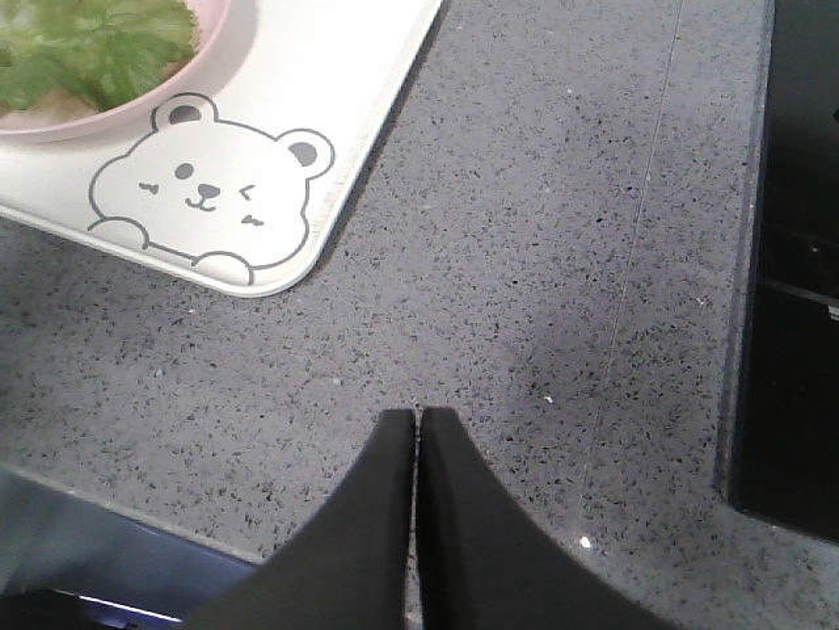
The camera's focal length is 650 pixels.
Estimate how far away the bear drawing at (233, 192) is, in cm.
35.0
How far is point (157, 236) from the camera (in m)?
0.323
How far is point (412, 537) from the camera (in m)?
0.172
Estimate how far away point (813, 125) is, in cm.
38.6
